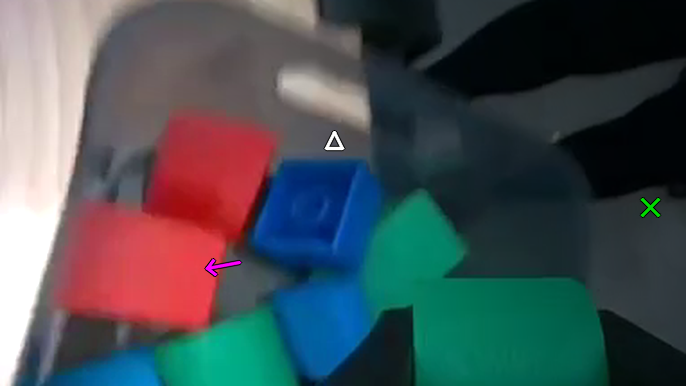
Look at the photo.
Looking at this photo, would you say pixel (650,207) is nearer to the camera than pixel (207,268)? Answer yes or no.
No
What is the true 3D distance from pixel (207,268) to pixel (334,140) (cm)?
7.9 cm
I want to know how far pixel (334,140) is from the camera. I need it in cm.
23.2 cm
